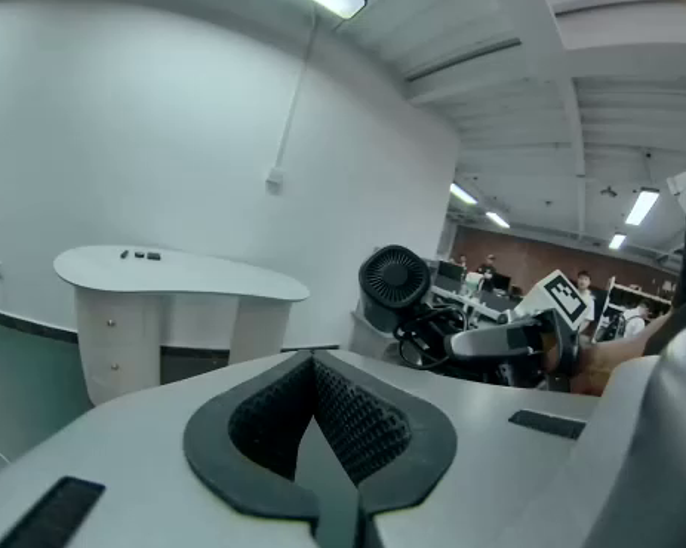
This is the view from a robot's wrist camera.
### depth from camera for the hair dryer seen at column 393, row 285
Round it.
Roughly 24 cm

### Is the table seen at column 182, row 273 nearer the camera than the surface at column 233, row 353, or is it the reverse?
The table seen at column 182, row 273

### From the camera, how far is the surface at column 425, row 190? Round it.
Roughly 215 cm

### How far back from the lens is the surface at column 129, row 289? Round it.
Roughly 56 cm

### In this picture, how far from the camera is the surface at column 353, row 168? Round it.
Roughly 160 cm

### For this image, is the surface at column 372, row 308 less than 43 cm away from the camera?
Yes

